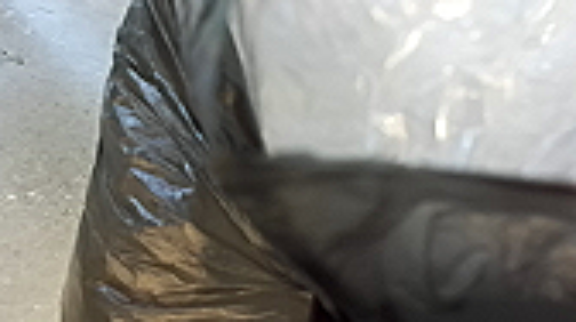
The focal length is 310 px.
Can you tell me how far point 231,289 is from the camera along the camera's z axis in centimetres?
13.3

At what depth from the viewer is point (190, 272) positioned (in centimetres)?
13.5

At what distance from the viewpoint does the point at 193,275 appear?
13.5 cm

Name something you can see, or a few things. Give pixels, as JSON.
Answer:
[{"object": "glossy black trash bag", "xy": [162, 196]}]

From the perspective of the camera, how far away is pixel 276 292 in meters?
0.13
